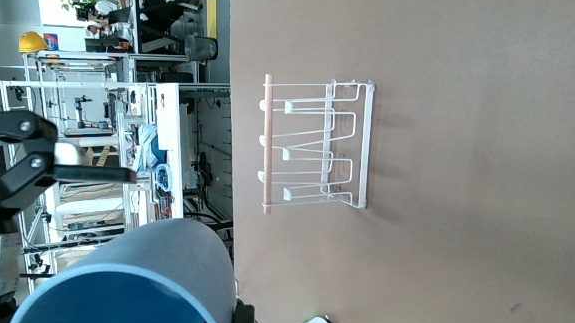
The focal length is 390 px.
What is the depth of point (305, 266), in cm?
98.2
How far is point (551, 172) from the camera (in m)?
0.427
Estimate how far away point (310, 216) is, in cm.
93.6
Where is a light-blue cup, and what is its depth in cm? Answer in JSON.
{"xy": [138, 300], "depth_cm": 20.4}
